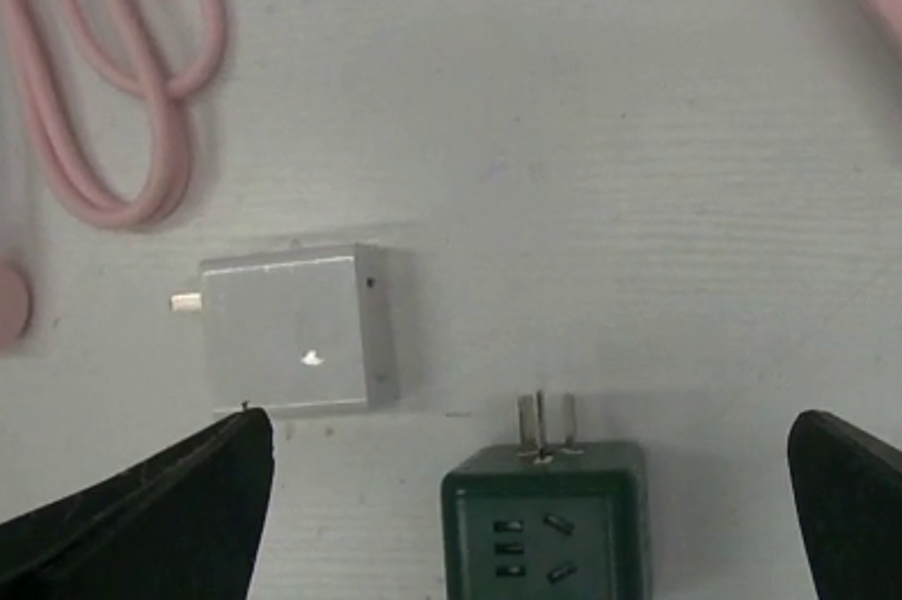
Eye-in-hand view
After the plug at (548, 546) and the white adapter trade places, the plug ends up on which side of where it started in the image, left or right? left
Supposing the image were spun a quarter turn twice, would the white adapter lie to the left or right of the plug? right
Treating the picture as a map oriented with north at the top, which is further south: the plug or the white adapter? the plug
